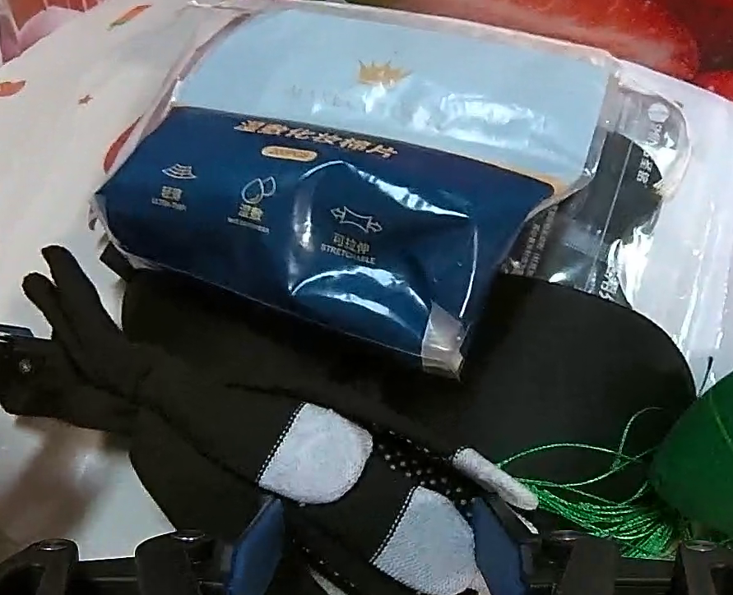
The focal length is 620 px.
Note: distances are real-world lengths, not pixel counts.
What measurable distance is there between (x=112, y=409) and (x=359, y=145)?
11.7 centimetres

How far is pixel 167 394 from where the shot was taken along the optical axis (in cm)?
18.0

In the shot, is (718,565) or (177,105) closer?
(718,565)

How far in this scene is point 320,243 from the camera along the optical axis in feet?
0.601

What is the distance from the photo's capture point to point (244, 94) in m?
0.244

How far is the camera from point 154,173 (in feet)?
0.641

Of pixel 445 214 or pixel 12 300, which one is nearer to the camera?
pixel 445 214

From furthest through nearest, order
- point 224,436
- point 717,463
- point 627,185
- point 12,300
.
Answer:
point 12,300
point 627,185
point 224,436
point 717,463

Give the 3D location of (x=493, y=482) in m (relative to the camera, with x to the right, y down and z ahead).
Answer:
(0.032, 0.047, 0.150)

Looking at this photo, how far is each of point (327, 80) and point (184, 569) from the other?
0.201 meters

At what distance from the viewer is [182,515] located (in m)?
0.167

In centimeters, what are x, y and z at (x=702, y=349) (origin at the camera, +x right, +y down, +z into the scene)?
(11.7, 1.6, 19.2)

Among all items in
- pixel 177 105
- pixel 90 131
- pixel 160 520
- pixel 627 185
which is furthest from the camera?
pixel 90 131

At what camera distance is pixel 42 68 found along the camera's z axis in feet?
1.517

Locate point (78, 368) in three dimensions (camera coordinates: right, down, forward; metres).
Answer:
(-0.097, 0.022, 0.191)

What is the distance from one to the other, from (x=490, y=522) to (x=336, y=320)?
0.261 feet

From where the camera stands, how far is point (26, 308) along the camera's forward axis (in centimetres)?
26.7

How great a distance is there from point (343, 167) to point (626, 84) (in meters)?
0.138

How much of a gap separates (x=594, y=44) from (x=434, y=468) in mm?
200

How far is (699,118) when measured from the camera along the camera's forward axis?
22.4cm

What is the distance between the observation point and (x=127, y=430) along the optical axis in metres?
0.186

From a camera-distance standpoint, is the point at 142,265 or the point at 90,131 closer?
the point at 142,265
